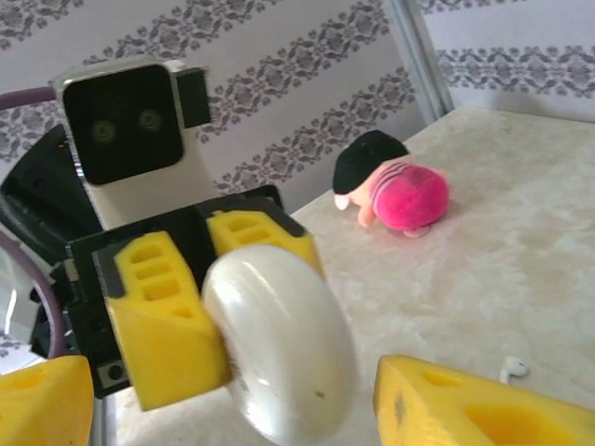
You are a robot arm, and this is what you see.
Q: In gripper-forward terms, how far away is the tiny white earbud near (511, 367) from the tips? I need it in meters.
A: Roughly 0.212 m
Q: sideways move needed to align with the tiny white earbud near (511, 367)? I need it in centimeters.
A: Right 22.2 cm
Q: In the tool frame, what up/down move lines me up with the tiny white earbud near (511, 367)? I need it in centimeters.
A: Down 21.8 cm
